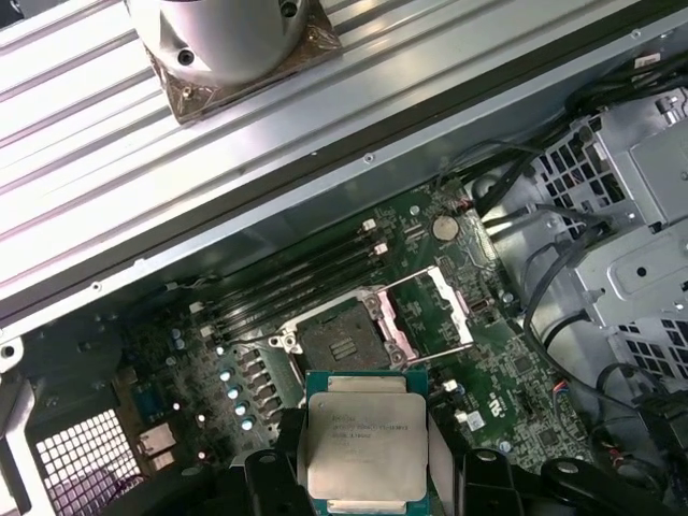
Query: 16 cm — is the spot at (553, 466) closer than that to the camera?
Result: Yes
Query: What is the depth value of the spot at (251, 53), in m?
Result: 0.339 m
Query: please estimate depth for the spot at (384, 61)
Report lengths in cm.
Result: 37.7 cm
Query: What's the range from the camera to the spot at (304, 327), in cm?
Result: 33.6 cm
